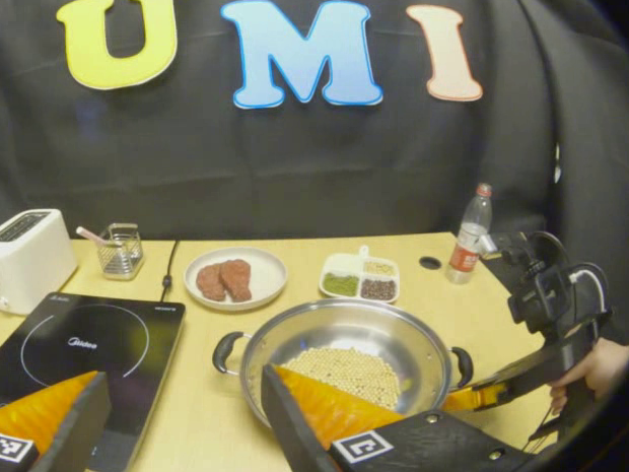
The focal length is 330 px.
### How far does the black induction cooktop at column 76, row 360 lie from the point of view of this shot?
~13.1 inches

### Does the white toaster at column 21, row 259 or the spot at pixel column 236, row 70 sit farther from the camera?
the spot at pixel column 236, row 70

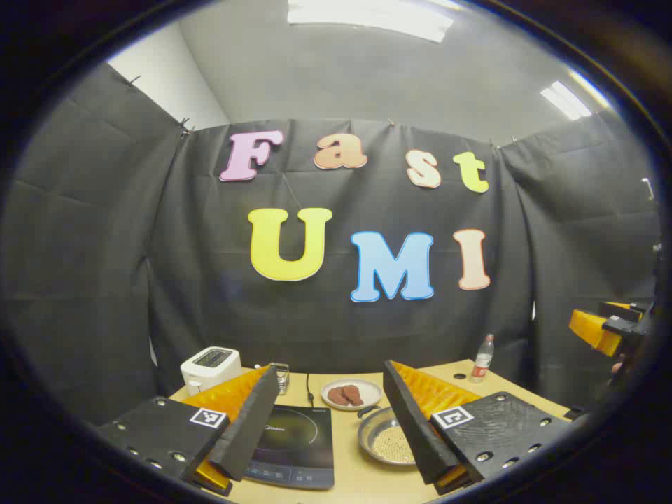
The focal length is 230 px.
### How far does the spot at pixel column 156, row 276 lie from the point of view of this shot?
~31.5 inches

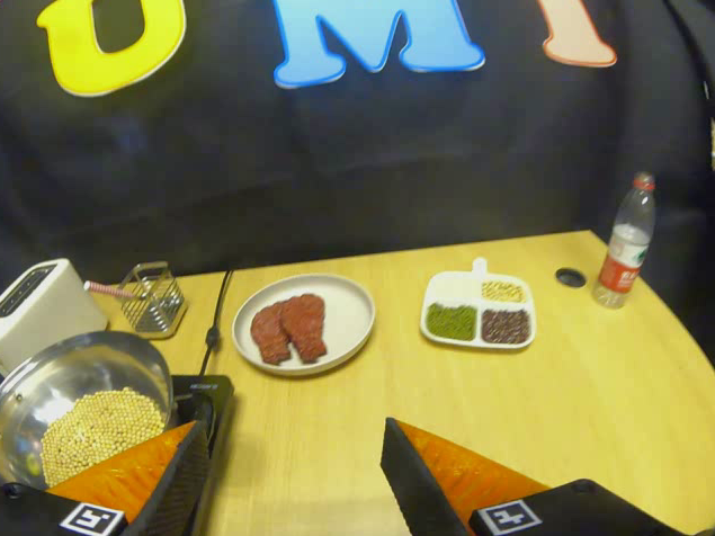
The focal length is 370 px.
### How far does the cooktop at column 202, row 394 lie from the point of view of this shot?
~13.6 inches

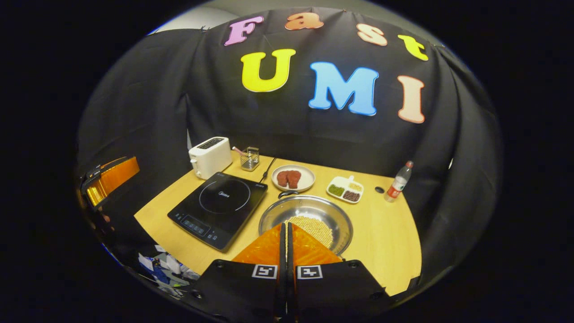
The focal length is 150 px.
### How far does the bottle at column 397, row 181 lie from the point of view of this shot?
~18.8 inches

